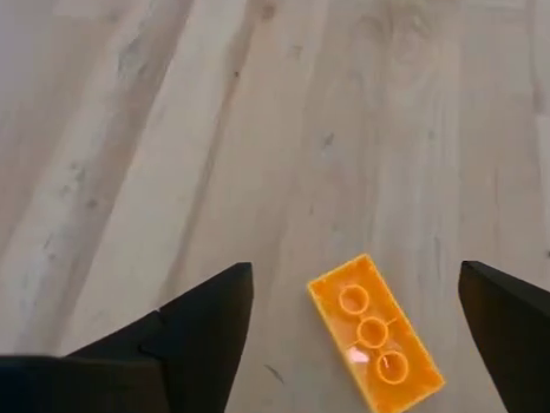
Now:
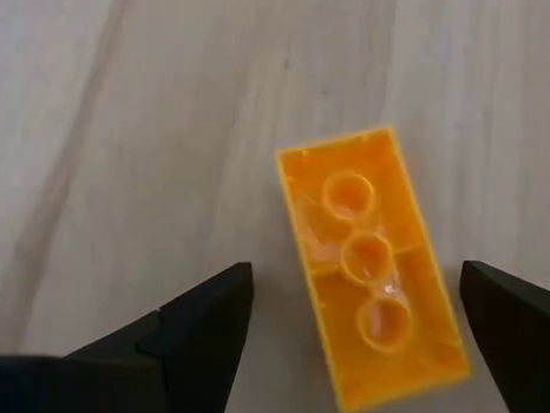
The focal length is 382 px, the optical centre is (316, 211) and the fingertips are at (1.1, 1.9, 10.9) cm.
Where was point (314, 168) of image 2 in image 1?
[331, 287]
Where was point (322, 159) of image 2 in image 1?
[334, 280]
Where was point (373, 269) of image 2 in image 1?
[378, 339]
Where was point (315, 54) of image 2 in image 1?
[329, 204]
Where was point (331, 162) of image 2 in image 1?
[339, 281]
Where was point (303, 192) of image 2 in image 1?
[328, 302]
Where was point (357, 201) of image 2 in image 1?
[359, 300]
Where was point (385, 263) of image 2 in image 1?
[383, 334]
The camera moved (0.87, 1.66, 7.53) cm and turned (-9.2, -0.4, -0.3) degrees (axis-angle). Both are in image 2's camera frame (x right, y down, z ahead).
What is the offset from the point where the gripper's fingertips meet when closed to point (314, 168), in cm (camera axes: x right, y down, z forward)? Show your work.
Match in image 1: (331, 287)
Lens distortion: small
With the camera's turn undone = (331, 287) rotated by (9.2, 0.4, 0.3) degrees = (333, 225)
Disparity in y = 225 − 168 = 57 px
Pixels from centre = 225 − 211 = 14 px
Depth = (focal length × move down − pixels from centre × move ahead) / disparity = (382 × 1.66 − 14 × 7.53) / 57 = (634.12 − 105.42) / 57 = 528.7 / 57 = 9.3 cm
Right of the camera = (x − centre x) × depth / focal length = (314 − 316) × 9.3 / 382 = 0.0 cm
Down from the camera = (y − centre y) × depth / focal length = (168 − 211) × 9.3 / 382 = -1.0 cm
Offset = (right, down, depth) − fingertips = (0.0, -1.0, 9.3) − (1.1, 1.9, 10.9) = (-1.1, -2.9, -1.6) cm
If I closed now, would that point be between the fingertips? no
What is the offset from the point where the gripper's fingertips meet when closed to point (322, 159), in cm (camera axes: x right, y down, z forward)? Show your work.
Match in image 1: (334, 280)
Lens distortion: small
With the camera's turn undone = (334, 280) rotated by (9.2, 0.4, 0.3) degrees = (336, 218)
Disparity in y = 218 − 159 = 59 px
Pixels from centre = 218 − 211 = 7 px
Depth = (focal length × move down − pixels from centre × move ahead) / disparity = (382 × 1.66 − 7 × 7.53) / 59 = (634.12 − 52.71) / 59 = 581.41 / 59 = 9.9 cm
Right of the camera = (x − centre x) × depth / focal length = (322 − 316) × 9.9 / 382 = 0.2 cm
Down from the camera = (y − centre y) × depth / focal length = (159 − 211) × 9.9 / 382 = -1.3 cm
Offset = (right, down, depth) − fingertips = (0.2, -1.3, 9.9) − (1.1, 1.9, 10.9) = (-0.9, -3.2, -1.0) cm
If I closed now, would that point be between the fingertips? no
